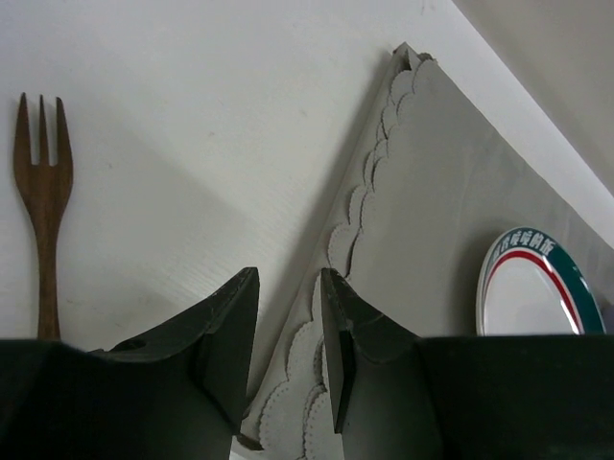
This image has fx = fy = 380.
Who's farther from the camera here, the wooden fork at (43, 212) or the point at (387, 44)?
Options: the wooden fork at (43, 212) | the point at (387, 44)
the point at (387, 44)
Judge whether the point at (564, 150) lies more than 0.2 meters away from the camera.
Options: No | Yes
Yes
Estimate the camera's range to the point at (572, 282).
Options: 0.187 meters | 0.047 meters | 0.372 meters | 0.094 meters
0.372 meters
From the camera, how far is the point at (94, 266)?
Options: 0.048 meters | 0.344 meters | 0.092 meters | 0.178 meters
0.178 meters
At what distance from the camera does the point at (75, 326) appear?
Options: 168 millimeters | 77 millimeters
168 millimeters
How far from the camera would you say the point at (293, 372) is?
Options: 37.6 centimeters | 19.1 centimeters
19.1 centimeters
